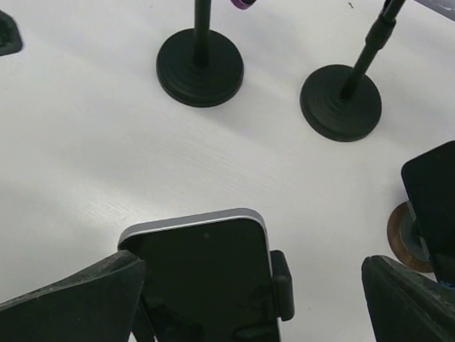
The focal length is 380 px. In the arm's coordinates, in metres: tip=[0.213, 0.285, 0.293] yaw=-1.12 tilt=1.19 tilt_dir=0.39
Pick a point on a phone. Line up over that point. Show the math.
Phone: pixel (207, 295)
Going straight down, the gripper lands at: (238, 275)
Offset right in the picture ~ -0.015 m
Offset up in the picture ~ -0.010 m
Picture right, in the arm's axes = (cos(yaw), sin(yaw)) = (cos(-1.12), sin(-1.12)) = (0.436, -0.900)
Picture up, in the arm's axes = (-sin(yaw), cos(yaw)) = (0.900, 0.436)
Move = offset right * picture right + offset up * picture up = -0.015 * (0.436, -0.900) + (-0.010) * (0.900, 0.436) = (-0.016, 0.009) m
Goal = tip + move = (0.213, 0.285) + (-0.016, 0.009) = (0.197, 0.294) m
Distance to move = sqrt((-0.016)**2 + 0.009**2) = 0.018 m
Lined up before the move (within 0.02 m)? 0.018 < 0.02, so yes
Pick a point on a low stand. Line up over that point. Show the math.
Low stand: pixel (405, 243)
Going straight down, the gripper lands at: (238, 275)
Offset right in the picture ~ 0.228 m
Offset up in the picture ~ 0.076 m
Picture right, in the arm's axes = (cos(yaw), sin(yaw)) = (cos(-1.12), sin(-1.12)) = (0.436, -0.900)
Picture up, in the arm's axes = (-sin(yaw), cos(yaw)) = (0.900, 0.436)
Move = offset right * picture right + offset up * picture up = 0.228 * (0.436, -0.900) + 0.076 * (0.900, 0.436) = (0.168, -0.172) m
Goal = tip + move = (0.213, 0.285) + (0.168, -0.172) = (0.381, 0.113) m
Distance to move = sqrt(0.168**2 + (-0.172)**2) = 0.240 m
Lined up before the move (within 0.02 m)? 0.240 >= 0.02, so no
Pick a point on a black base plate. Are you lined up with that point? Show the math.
Black base plate: pixel (201, 86)
Going straight down, the gripper lands at: (238, 275)
Offset right in the picture ~ -0.028 m
Offset up in the picture ~ 0.265 m
Picture right, in the arm's axes = (cos(yaw), sin(yaw)) = (cos(-1.12), sin(-1.12)) = (0.436, -0.900)
Picture up, in the arm's axes = (-sin(yaw), cos(yaw)) = (0.900, 0.436)
Move = offset right * picture right + offset up * picture up = -0.028 * (0.436, -0.900) + 0.265 * (0.900, 0.436) = (0.226, 0.141) m
Goal = tip + move = (0.213, 0.285) + (0.226, 0.141) = (0.439, 0.426) m
Distance to move = sqrt(0.226**2 + 0.141**2) = 0.266 m
Lined up (within 0.02 m)? 0.266 >= 0.02, so no
